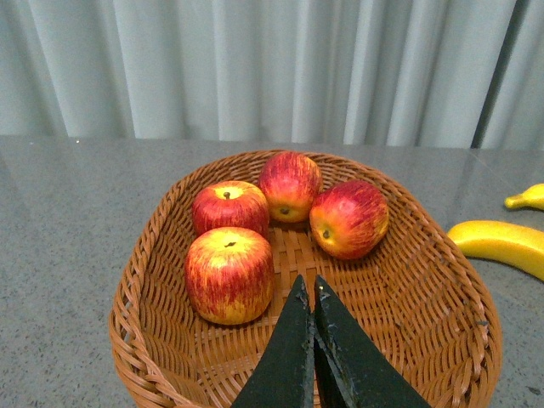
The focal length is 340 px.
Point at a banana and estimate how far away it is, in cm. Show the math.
Location: (512, 244)
Endpoints: (494, 259), (506, 223)
Size in the image = sqrt((506 - 494)**2 + (259 - 223)**2) = 38 px
Actual size ~ 3.9 cm
Distance from the camera = focal length * actual size / size in the image = 340 * 3.9 / 38 = 34.9 cm
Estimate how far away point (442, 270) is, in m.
0.248
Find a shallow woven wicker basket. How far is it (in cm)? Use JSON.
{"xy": [416, 295], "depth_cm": 26.2}
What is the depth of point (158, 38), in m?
0.575
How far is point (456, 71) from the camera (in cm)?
59.0
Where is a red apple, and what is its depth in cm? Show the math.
Location: (290, 182)
Endpoints: (272, 218), (303, 154)
Size in the image = sqrt((303 - 272)**2 + (218 - 154)**2) = 71 px
Actual size ~ 7.4 cm
Distance from the camera = focal length * actual size / size in the image = 340 * 7.4 / 71 = 35.4 cm
